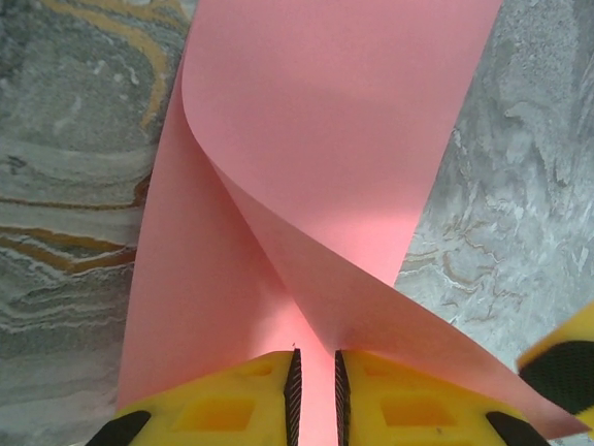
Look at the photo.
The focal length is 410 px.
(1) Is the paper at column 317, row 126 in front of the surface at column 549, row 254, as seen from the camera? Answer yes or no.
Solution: yes
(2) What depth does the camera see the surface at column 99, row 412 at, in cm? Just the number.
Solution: 8.5
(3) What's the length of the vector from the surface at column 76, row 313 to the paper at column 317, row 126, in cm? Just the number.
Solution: 6.3
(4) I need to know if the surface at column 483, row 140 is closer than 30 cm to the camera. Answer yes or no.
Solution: yes
